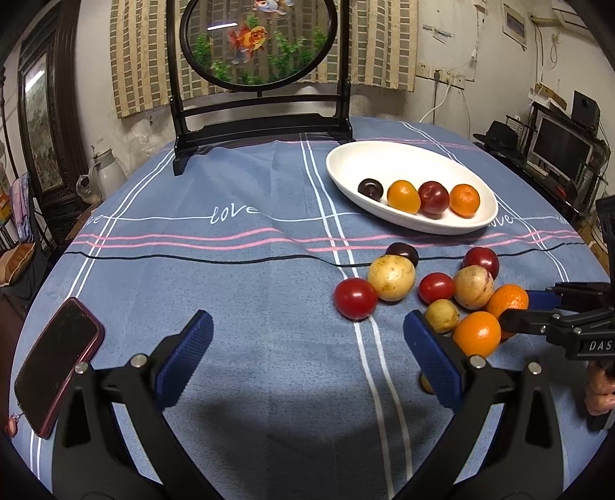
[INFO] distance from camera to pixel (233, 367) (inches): 5.5
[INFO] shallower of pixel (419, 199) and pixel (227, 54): pixel (419, 199)
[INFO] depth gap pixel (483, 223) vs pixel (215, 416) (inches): 3.7
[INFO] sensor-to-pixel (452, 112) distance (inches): 39.1
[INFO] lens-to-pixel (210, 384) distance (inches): 5.1
